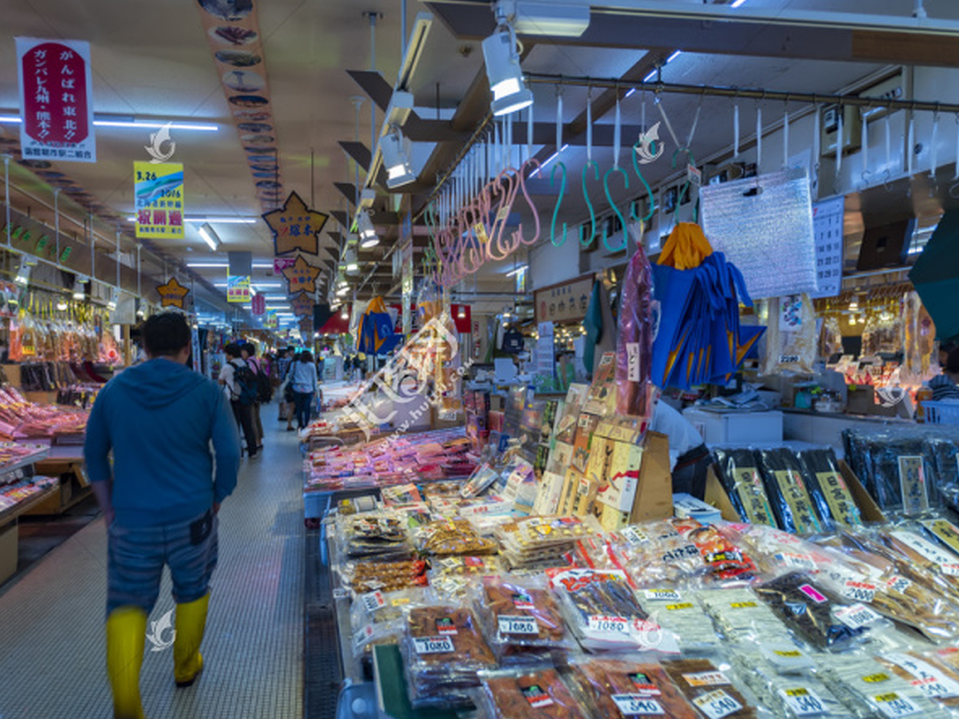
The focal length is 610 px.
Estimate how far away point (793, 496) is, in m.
2.486
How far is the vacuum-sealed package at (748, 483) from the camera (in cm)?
253.6
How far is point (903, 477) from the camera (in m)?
2.510
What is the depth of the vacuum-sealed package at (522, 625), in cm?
169.7
